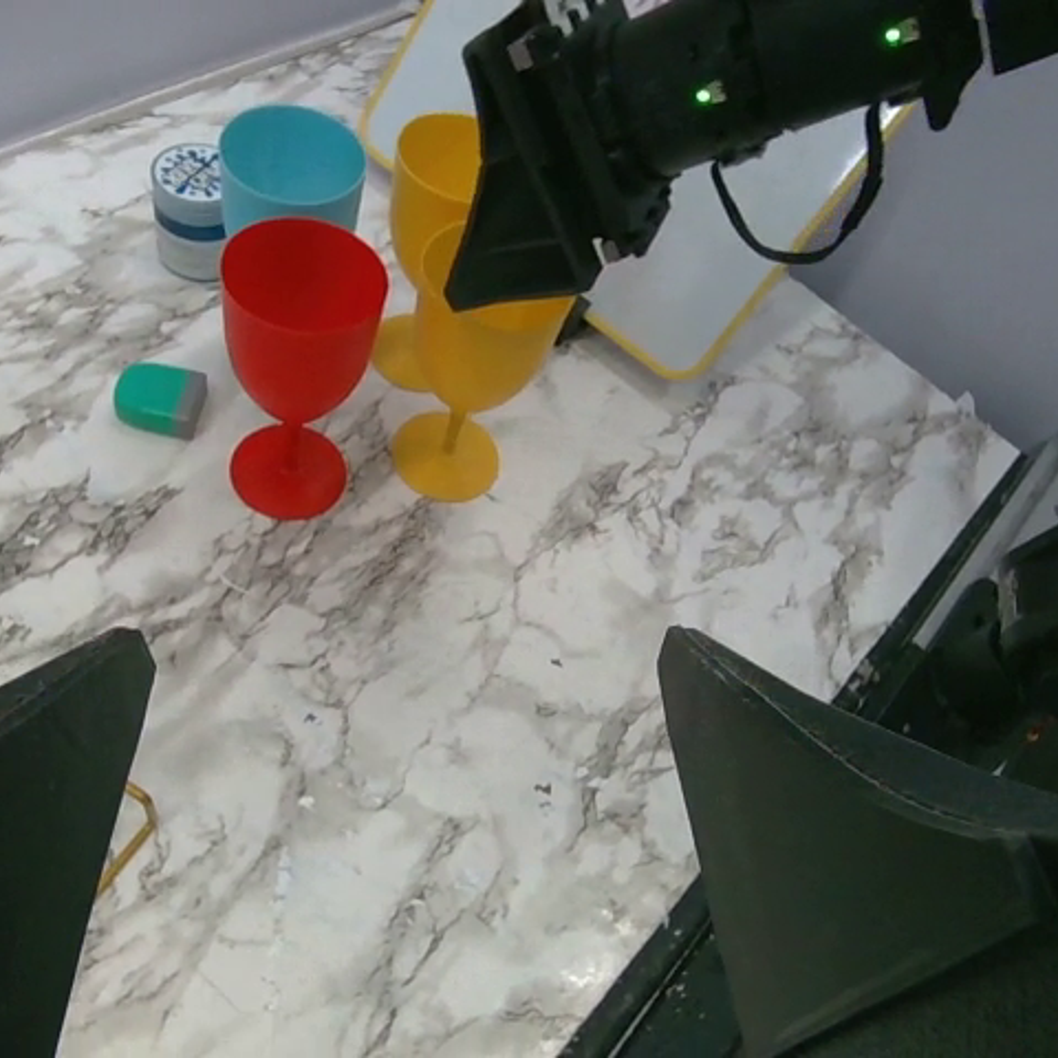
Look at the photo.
**Judging by the image, how wide do you think the teal eraser near (162,397) is? [cm] Use a full sentence.**
To fit around the teal eraser near (162,397), the fingers should spread 5.5 cm.

**From where this photo was taken, how far away is the teal eraser near (162,397)? [cm] Use a full sentence.**
The teal eraser near (162,397) sits 55.0 cm from the camera.

**Please compute the straight-line distance between the teal eraser near (162,397) and the small round tin near (188,179). [cm] Use a full sentence.**
The 3D distance between the teal eraser near (162,397) and the small round tin near (188,179) comes to 16.0 cm.

